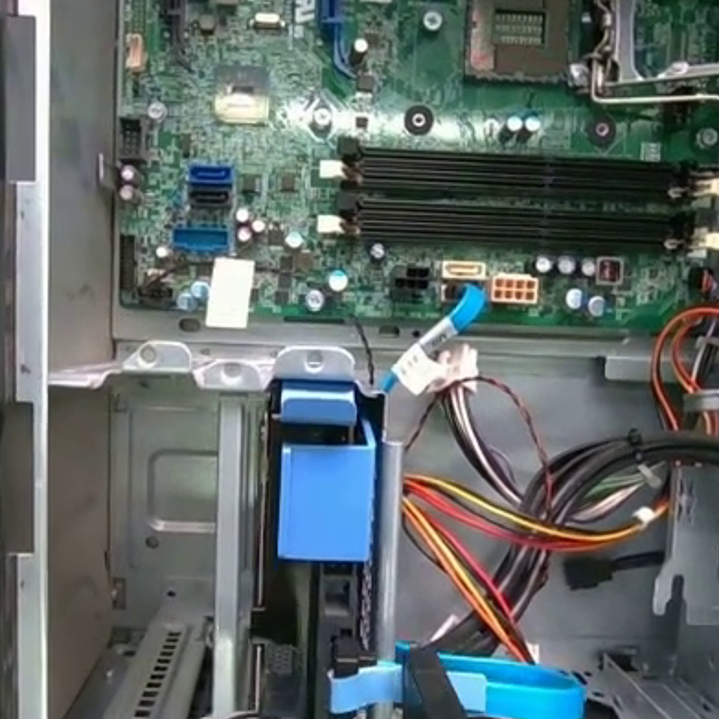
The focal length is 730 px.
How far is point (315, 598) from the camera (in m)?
0.167
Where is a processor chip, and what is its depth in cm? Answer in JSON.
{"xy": [517, 15], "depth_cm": 28.8}
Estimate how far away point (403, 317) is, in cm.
29.8
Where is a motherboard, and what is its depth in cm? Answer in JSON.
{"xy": [370, 125], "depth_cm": 29.1}
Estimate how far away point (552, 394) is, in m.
0.314
